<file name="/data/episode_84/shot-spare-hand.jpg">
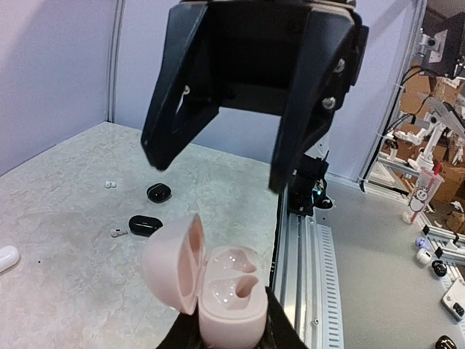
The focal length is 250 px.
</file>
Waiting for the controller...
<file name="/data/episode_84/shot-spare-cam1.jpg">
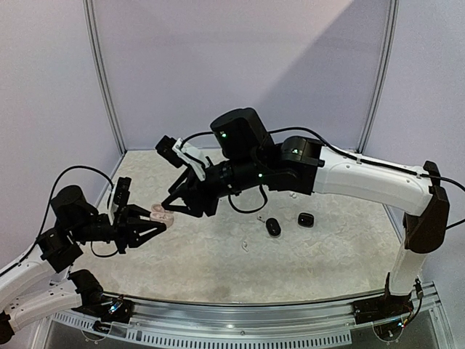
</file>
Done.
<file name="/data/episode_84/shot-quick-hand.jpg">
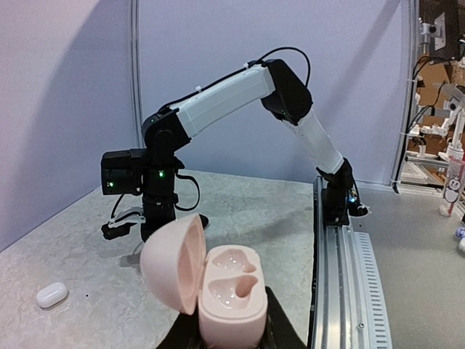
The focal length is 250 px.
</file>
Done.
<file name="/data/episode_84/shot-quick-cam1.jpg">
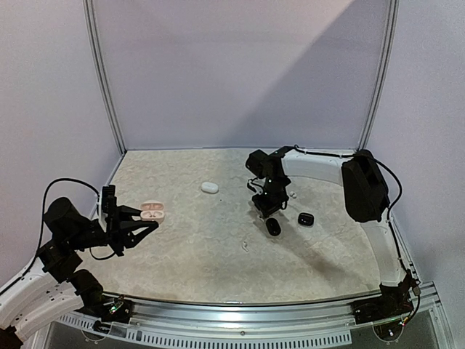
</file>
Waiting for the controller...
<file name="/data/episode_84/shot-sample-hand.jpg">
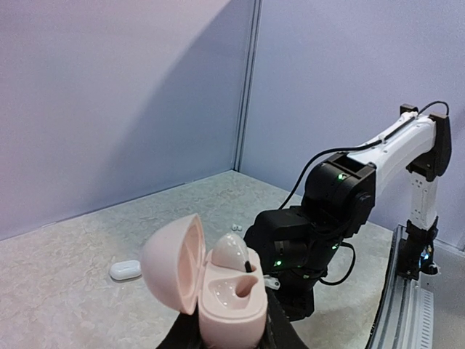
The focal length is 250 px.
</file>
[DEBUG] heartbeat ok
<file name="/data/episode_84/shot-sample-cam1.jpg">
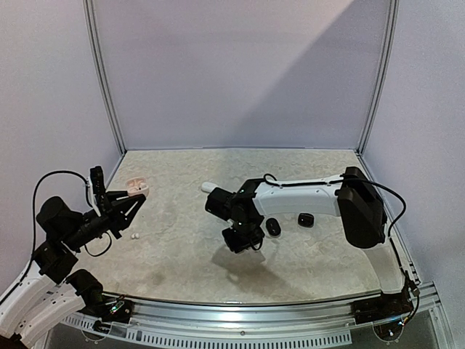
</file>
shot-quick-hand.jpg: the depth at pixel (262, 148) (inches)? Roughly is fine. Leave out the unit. 35
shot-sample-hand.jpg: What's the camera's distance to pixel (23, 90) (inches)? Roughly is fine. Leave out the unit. 16
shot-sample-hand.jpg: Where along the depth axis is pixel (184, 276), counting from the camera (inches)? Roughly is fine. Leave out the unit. 3
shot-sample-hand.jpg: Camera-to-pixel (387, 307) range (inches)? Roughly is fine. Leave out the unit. 15
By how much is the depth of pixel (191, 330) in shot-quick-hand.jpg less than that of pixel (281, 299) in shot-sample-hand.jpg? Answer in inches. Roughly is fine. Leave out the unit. 9
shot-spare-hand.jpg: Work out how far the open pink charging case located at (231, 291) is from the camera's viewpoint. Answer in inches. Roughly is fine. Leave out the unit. 3
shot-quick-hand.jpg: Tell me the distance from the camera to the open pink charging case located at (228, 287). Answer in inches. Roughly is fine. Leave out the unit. 3
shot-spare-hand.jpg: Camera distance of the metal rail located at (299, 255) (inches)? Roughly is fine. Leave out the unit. 19
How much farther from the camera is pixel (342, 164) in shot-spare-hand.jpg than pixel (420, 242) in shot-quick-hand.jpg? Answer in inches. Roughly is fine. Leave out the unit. 14
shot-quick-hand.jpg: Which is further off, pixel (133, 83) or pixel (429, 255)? pixel (133, 83)
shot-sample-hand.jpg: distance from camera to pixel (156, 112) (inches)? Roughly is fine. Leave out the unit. 28
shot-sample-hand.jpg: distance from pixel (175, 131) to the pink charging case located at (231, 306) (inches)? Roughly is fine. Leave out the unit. 31
